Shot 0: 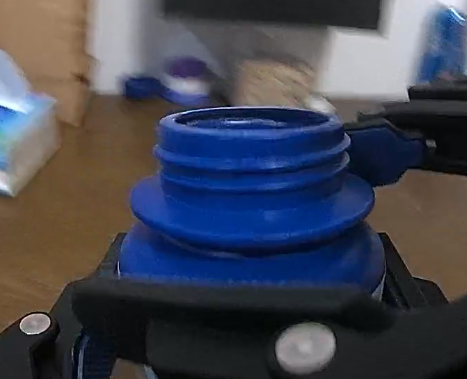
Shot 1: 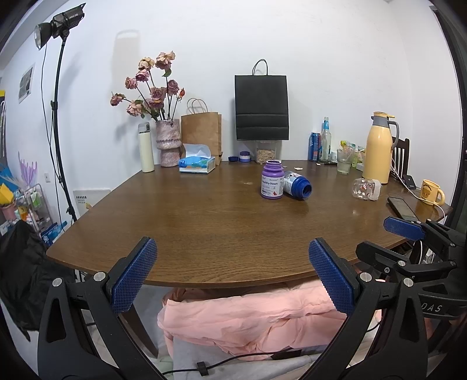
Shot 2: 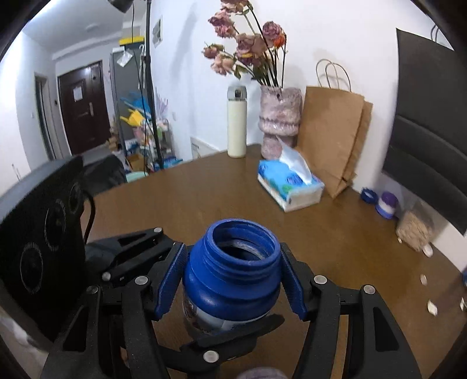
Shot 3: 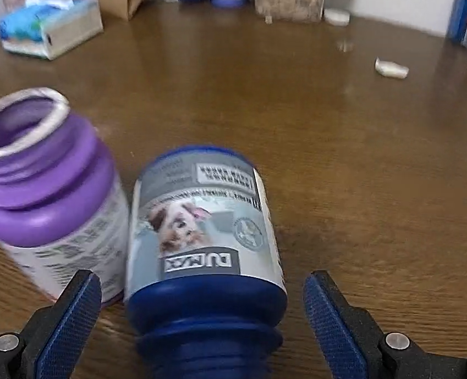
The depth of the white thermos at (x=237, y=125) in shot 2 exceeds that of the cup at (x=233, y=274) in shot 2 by 17 inches.
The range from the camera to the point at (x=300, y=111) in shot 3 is 11 inches.
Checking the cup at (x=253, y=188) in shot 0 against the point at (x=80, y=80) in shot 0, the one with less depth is the cup at (x=253, y=188) in shot 0.
